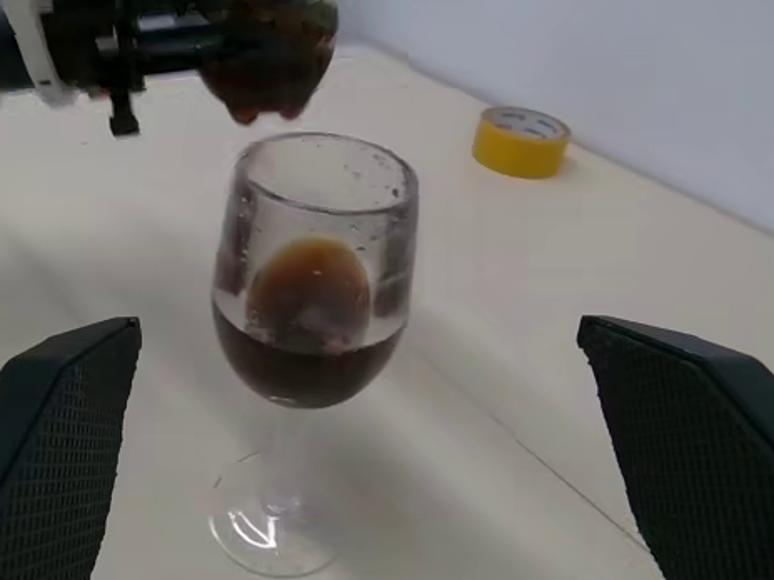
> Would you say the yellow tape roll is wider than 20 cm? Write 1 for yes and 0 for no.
0
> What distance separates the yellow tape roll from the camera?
59.2 cm.
